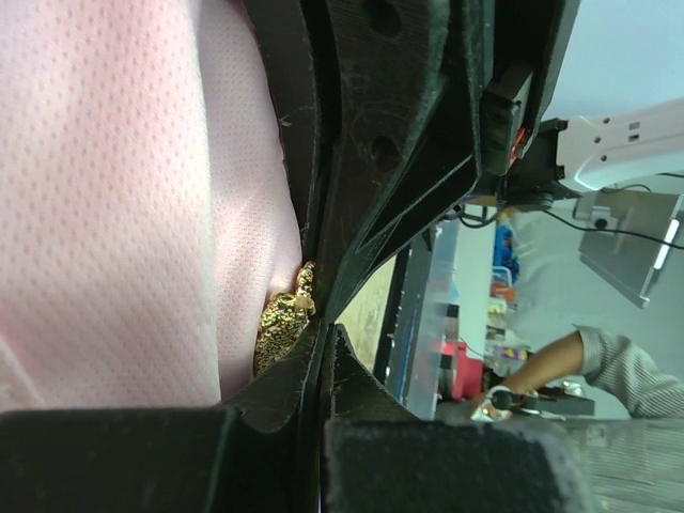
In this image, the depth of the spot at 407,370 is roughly 41.7 centimeters.
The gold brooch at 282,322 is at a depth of 12.9 centimeters.
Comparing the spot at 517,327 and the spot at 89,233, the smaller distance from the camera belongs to the spot at 89,233.
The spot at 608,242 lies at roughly 89.4 centimeters from the camera.
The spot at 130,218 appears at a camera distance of 5.9 centimeters.
